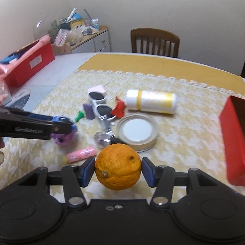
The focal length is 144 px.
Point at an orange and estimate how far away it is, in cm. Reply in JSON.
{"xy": [118, 166], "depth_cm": 11.7}
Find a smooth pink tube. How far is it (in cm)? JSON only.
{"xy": [81, 154], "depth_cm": 23.9}
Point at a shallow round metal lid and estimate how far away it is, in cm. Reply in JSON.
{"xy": [137, 131], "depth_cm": 25.7}
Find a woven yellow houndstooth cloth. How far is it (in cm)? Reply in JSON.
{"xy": [189, 130], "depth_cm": 27.0}
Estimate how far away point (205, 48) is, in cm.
91.3
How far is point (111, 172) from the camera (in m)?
0.116
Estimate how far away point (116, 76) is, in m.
0.435
